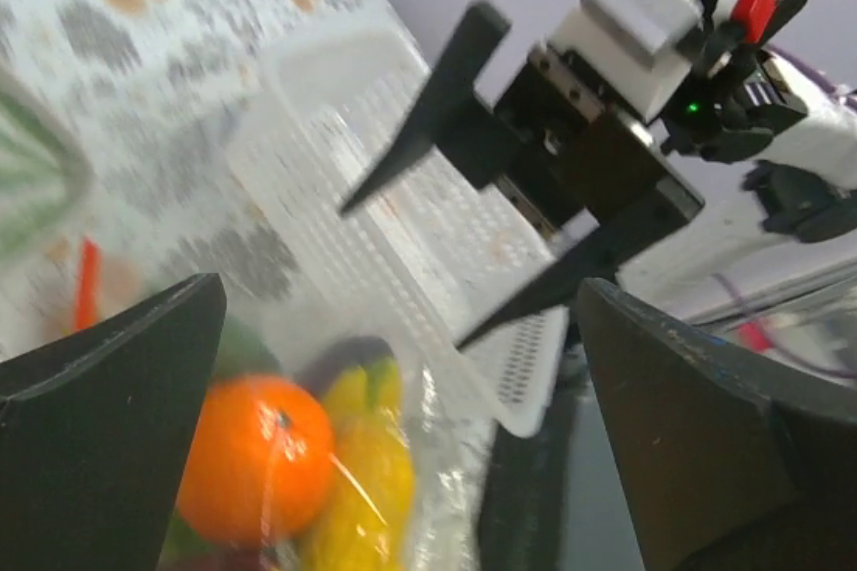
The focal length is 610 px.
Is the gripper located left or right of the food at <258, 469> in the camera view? right
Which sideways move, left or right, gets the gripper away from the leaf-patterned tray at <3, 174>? right
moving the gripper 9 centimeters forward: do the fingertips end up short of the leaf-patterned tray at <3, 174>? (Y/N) Y
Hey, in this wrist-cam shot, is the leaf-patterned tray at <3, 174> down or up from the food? up
